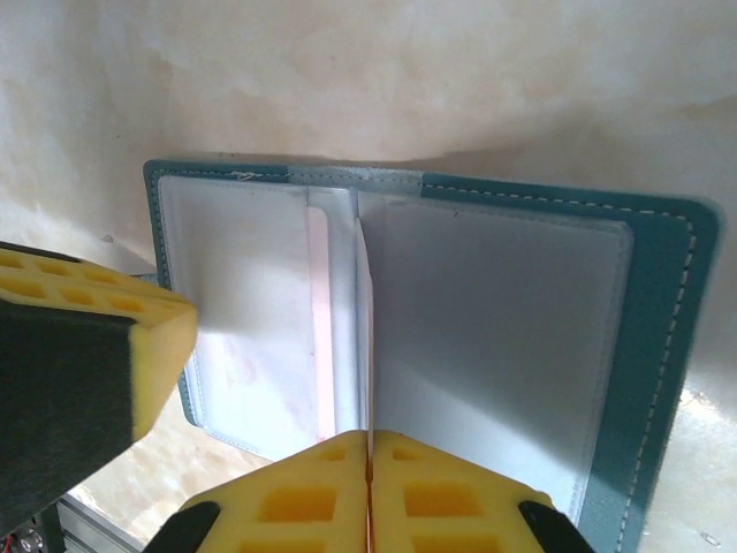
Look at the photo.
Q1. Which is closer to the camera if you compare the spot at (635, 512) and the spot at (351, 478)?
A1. spot at (351, 478)

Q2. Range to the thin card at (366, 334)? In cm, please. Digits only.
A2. 12.7

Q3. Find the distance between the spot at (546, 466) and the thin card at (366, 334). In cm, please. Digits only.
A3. 5.8

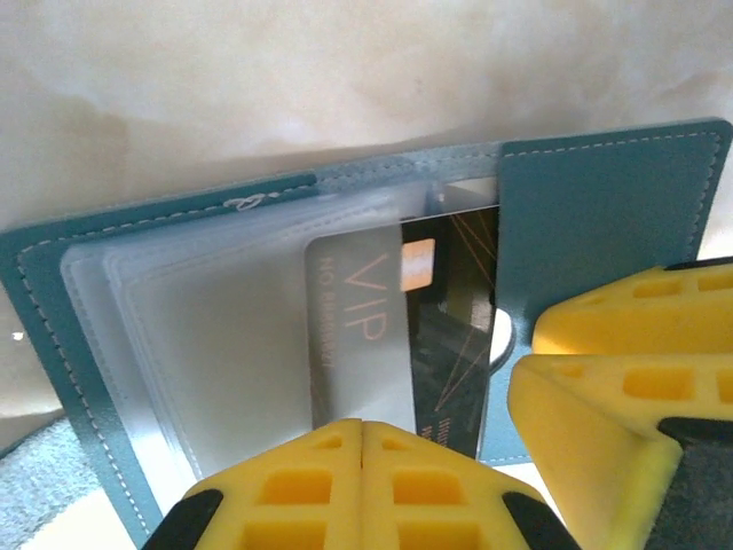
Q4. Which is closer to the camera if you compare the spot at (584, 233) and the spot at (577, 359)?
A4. spot at (577, 359)

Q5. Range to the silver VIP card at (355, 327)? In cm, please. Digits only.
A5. 10.2

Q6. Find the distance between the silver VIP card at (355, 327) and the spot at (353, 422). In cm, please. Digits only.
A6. 2.2

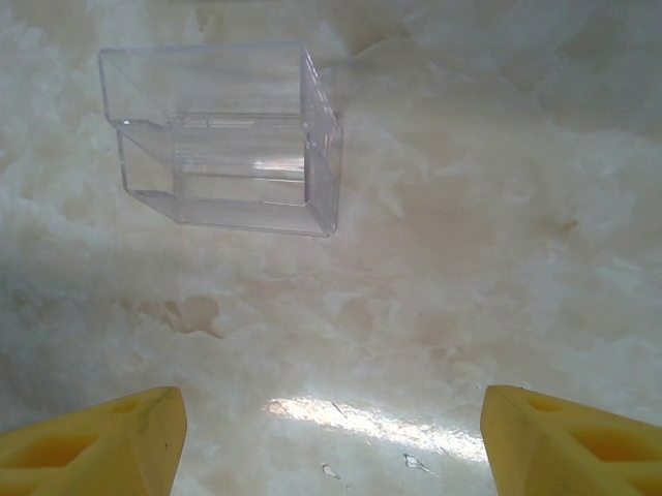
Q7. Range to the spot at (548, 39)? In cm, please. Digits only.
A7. 19.4

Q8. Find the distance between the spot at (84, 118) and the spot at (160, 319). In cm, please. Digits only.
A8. 14.4

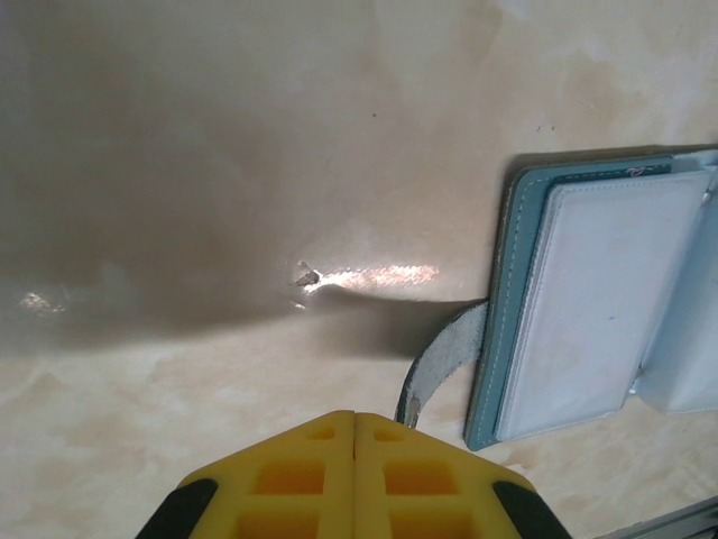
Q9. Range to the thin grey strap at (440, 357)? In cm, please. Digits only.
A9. 13.4

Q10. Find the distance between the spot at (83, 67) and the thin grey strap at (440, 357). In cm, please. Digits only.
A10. 11.2

